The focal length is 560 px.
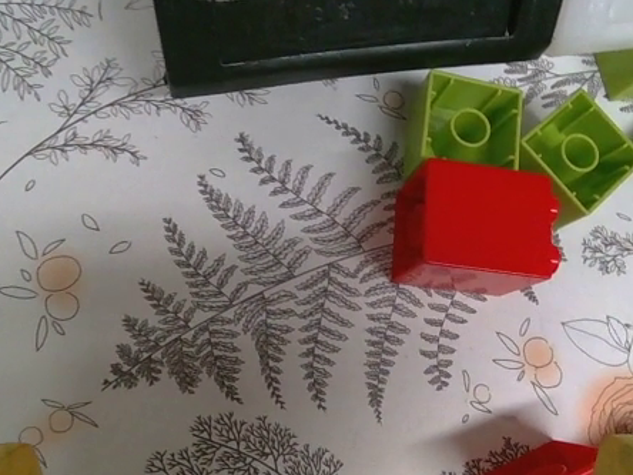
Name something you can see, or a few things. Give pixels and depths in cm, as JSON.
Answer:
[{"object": "green brick", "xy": [471, 130], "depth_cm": 18.3}, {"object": "red brick", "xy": [474, 226], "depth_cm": 15.8}]

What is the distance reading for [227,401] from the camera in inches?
6.49

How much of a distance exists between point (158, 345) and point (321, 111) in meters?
0.095

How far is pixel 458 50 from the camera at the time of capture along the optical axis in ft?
0.568

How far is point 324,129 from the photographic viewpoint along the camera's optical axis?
19.3 cm

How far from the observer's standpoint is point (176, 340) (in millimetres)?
167

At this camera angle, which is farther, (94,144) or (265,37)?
(94,144)

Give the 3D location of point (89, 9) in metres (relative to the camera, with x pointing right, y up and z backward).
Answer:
(-0.078, 0.078, -0.190)

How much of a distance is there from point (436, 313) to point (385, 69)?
0.079 metres

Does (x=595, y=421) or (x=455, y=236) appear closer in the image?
(x=455, y=236)

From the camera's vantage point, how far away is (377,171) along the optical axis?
0.192m

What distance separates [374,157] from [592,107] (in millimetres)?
73

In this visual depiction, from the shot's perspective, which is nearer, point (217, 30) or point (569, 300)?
point (217, 30)

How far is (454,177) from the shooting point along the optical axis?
0.526 feet

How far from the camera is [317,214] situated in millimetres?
185

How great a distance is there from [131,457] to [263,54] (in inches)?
4.77

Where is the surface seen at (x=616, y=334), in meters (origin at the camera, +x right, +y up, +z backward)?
(0.104, -0.034, -0.191)

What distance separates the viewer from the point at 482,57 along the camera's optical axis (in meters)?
0.177
